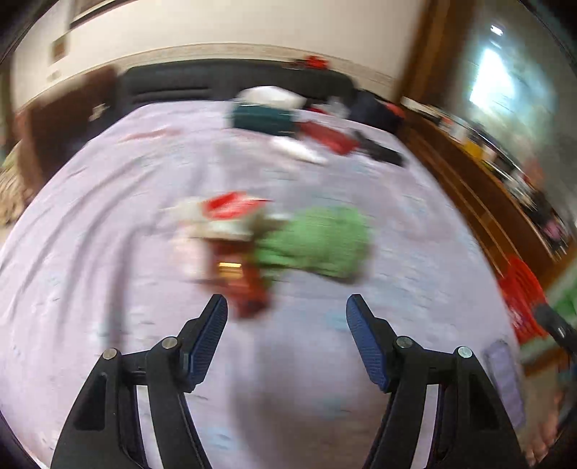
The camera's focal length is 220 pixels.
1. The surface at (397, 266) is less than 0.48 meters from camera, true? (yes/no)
Yes.
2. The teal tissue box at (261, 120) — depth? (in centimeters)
Roughly 41.6 centimeters.
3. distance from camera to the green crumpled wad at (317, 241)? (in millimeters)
Its depth is about 200 millimeters.
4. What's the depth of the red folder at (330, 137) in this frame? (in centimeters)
Looks like 46.4 centimeters.
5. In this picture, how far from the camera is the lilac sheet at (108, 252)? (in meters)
About 0.189 meters from the camera.
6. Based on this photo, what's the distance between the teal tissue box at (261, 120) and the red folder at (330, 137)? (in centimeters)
I'd say 16.2 centimeters.
